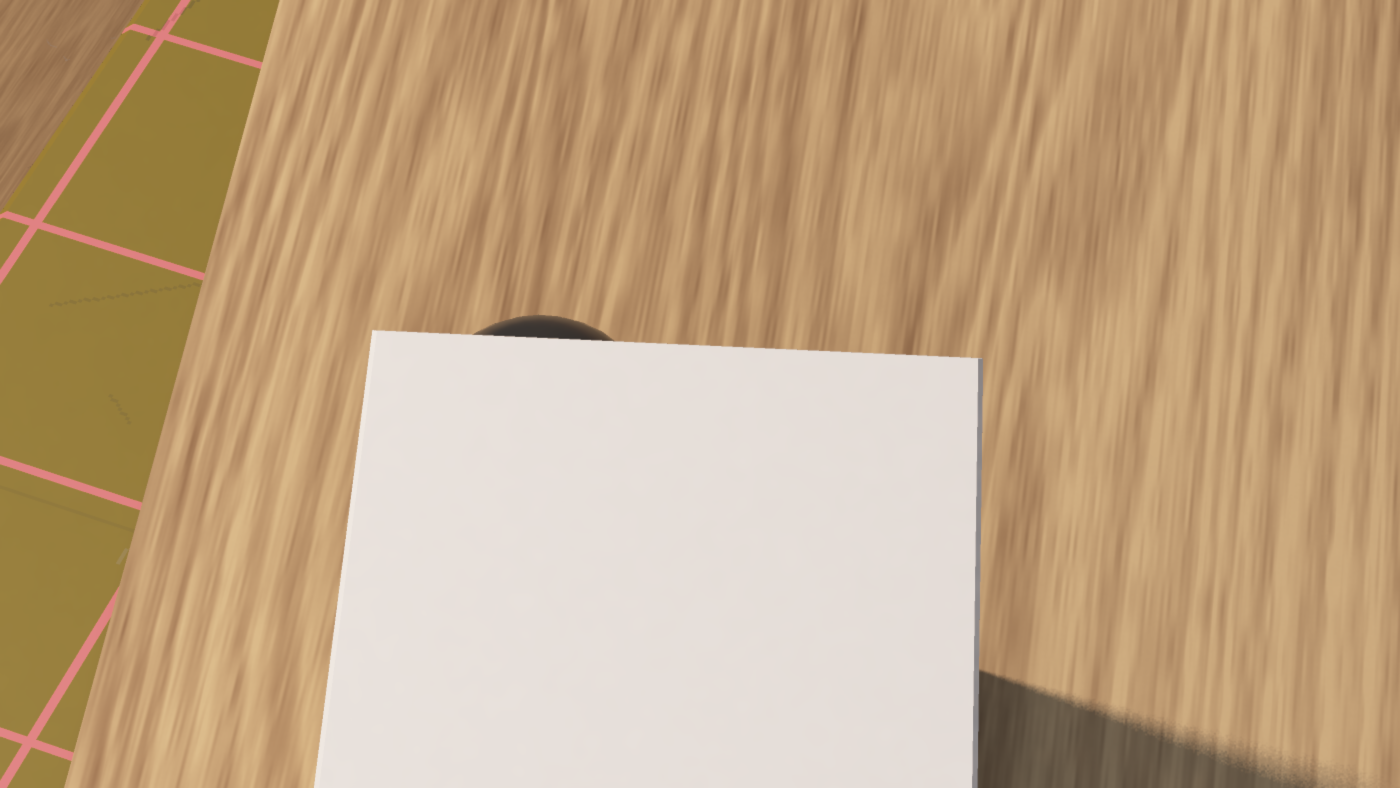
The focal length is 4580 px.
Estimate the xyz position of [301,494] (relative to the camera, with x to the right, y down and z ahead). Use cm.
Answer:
(-6.7, 1.7, 77.2)

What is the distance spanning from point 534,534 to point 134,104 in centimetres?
19.5

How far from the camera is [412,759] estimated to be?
643 millimetres

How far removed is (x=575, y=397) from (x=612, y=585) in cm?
3.6

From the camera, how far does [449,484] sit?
0.68 meters

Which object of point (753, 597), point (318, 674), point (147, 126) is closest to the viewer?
point (753, 597)

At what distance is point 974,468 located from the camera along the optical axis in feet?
2.22

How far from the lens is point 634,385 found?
2.255ft

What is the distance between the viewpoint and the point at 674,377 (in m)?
0.69

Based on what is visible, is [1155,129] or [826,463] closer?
[826,463]

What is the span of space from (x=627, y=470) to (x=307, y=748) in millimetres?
93

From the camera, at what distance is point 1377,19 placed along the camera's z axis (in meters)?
0.85

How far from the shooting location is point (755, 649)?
656mm

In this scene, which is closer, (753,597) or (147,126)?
(753,597)

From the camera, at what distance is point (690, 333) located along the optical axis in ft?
2.61

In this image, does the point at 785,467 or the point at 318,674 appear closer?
the point at 785,467

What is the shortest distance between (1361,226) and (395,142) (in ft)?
0.57

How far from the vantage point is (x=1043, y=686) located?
2.455 feet

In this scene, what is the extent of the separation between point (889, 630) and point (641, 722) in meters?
0.04

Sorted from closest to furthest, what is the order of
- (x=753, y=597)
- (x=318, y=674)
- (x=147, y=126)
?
(x=753, y=597) → (x=318, y=674) → (x=147, y=126)

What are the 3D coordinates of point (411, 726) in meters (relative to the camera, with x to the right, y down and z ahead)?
(-0.041, 0.047, 0.646)

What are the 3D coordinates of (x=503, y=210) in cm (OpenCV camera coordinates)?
(-3.5, -3.3, 81.5)

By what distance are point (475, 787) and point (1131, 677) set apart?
150 mm
